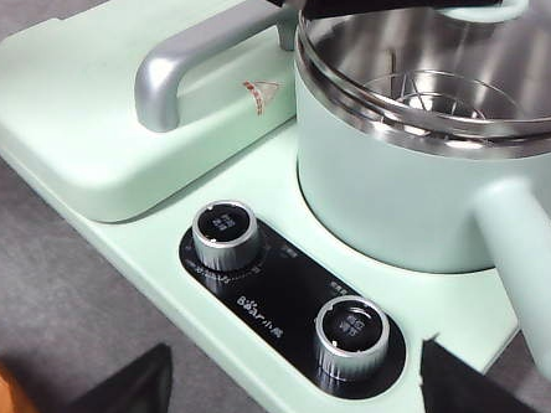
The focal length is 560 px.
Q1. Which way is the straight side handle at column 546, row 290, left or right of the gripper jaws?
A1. right

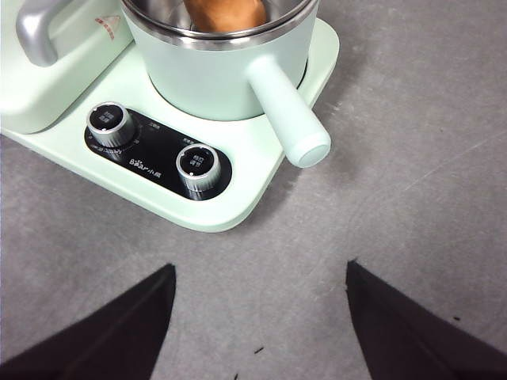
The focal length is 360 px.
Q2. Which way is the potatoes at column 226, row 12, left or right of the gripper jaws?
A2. left

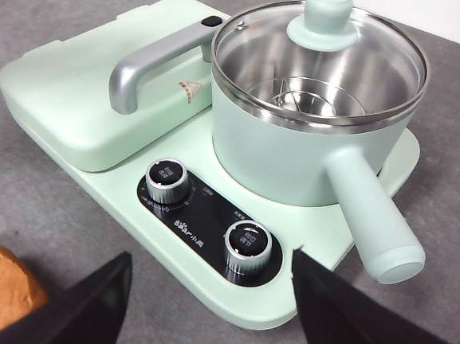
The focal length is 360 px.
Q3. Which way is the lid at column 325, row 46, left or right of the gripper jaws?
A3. right

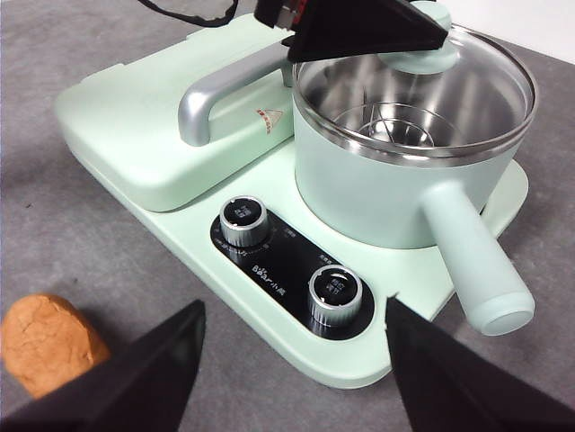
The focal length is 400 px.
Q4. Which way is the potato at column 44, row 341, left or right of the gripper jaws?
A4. left

